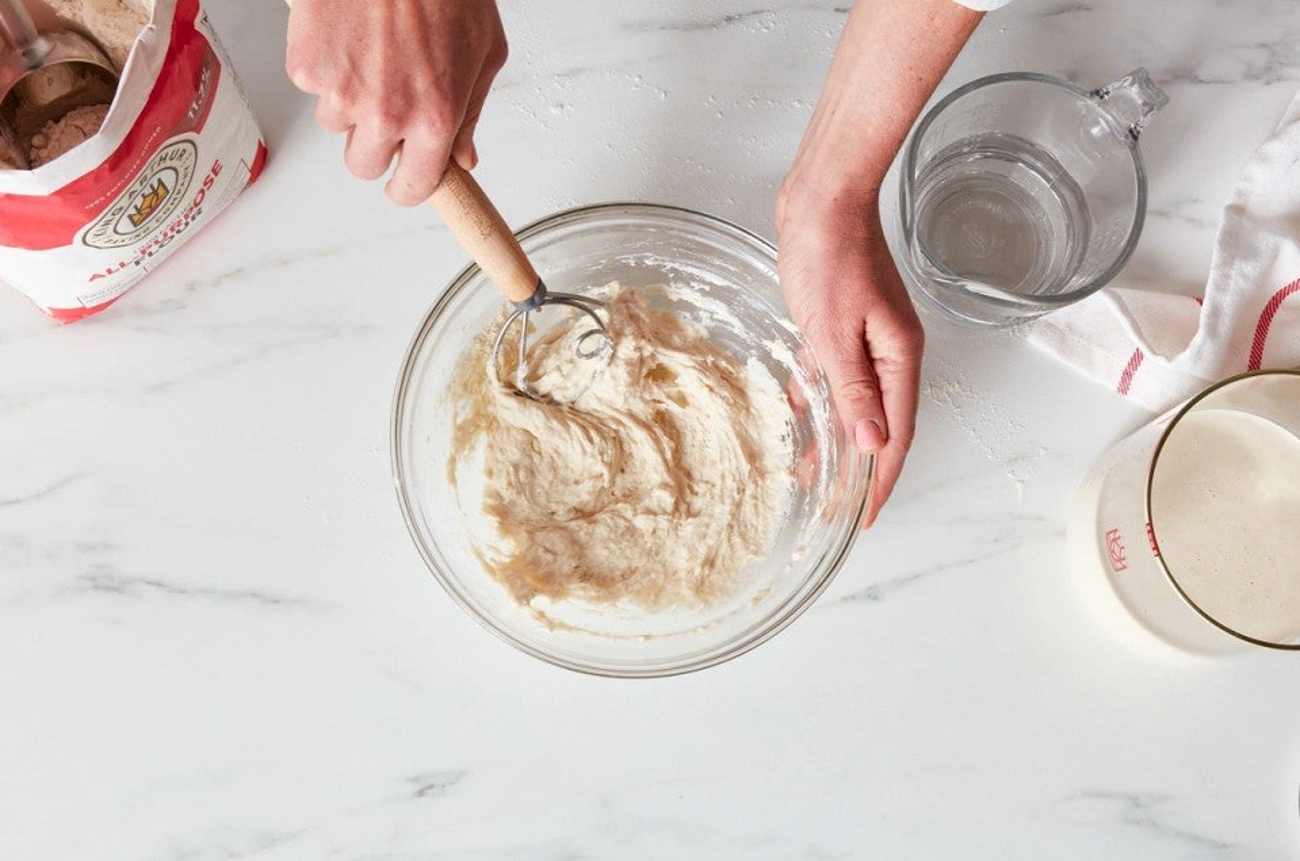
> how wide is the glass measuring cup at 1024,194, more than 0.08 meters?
yes
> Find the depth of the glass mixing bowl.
That's 0.717 meters.
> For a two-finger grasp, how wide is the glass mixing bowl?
Looks like 0.235 meters.
